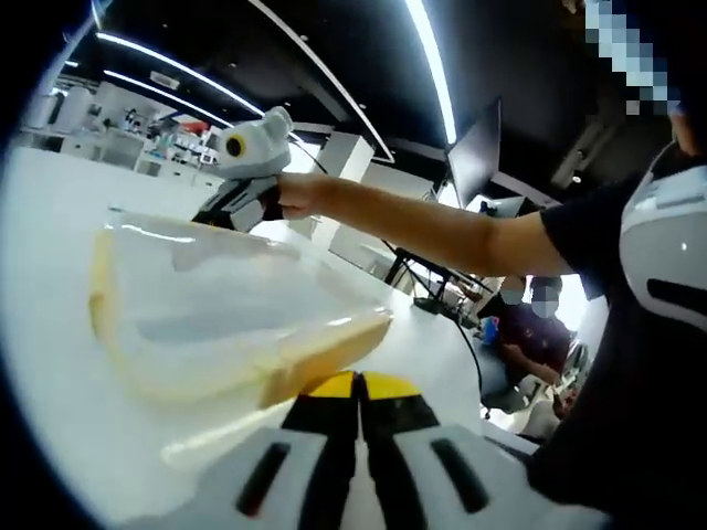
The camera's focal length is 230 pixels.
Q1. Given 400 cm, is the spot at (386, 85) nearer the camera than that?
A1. Yes

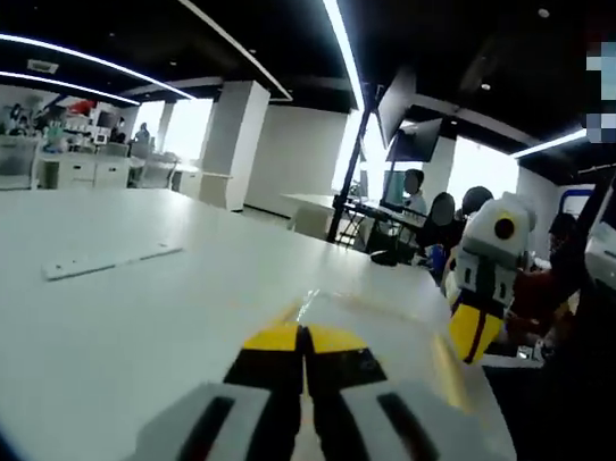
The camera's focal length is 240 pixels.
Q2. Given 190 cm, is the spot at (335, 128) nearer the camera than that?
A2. No

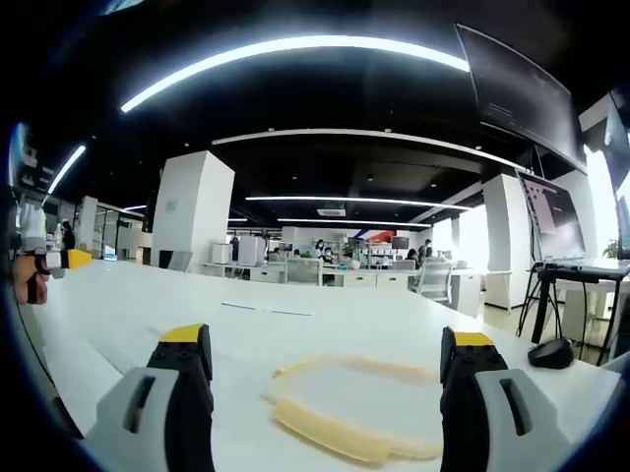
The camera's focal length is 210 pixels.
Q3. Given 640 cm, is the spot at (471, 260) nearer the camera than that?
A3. Yes

